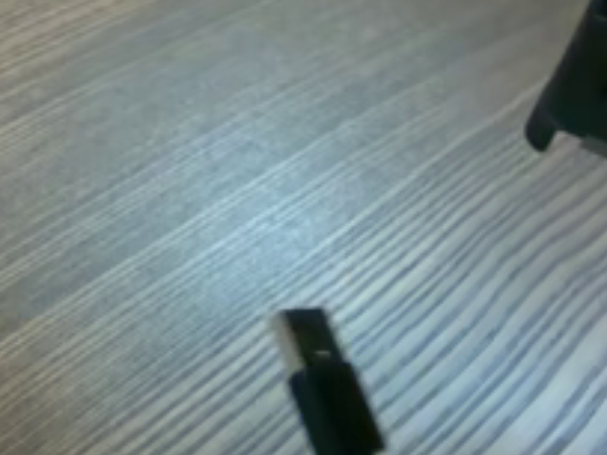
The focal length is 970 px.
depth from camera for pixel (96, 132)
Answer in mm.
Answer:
356 mm
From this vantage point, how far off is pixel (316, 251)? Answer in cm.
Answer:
39.6 cm
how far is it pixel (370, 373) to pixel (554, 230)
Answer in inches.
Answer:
5.2 in
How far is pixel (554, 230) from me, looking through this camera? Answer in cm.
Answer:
47.6 cm
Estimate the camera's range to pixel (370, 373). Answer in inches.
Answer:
15.4 in
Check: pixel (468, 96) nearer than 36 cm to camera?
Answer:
No
